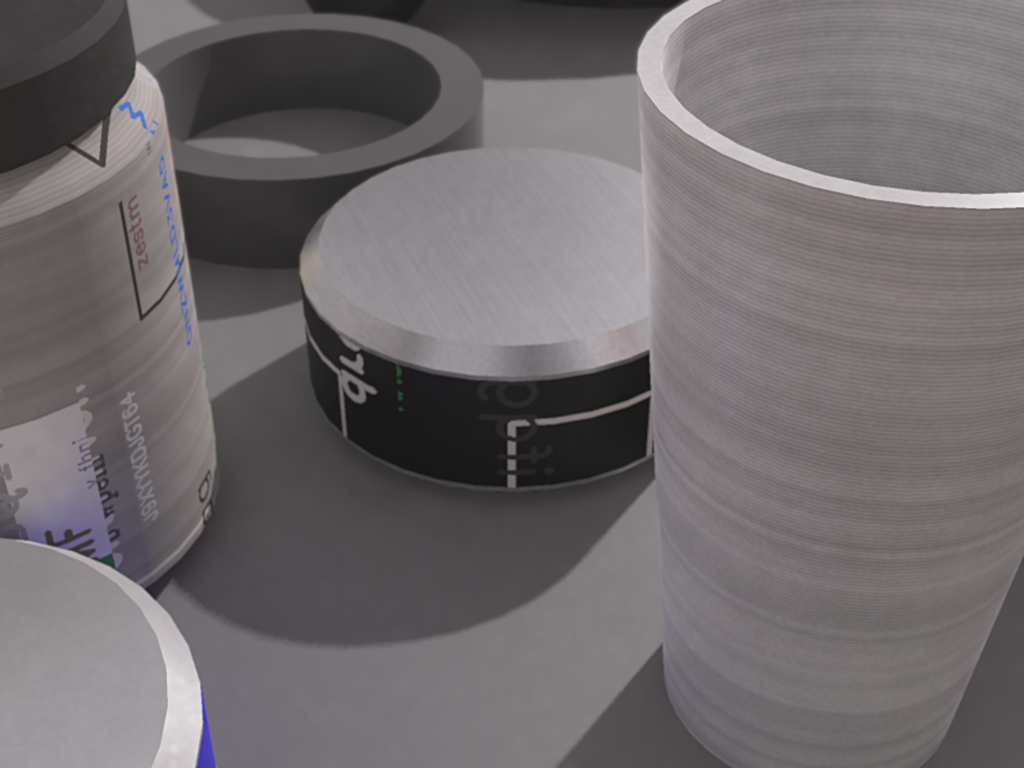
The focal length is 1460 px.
How far back from the can @ (485, 319) is pixel (379, 150) along the optical axis in cm? Digits only.
7.7
How far back from pixel (782, 426) is pixel (129, 1) along the optical axis in cm? Digits only.
30.3
How far back from pixel (546, 405) is pixel (418, 140) along the optical axis in cm? Digits only.
8.5
How far back from pixel (105, 558) is pixel (459, 124) along the optical axis in cm? Digits only.
11.4
How far is the can @ (485, 319) away from pixel (105, 558) in cm? Digits only.
7.9
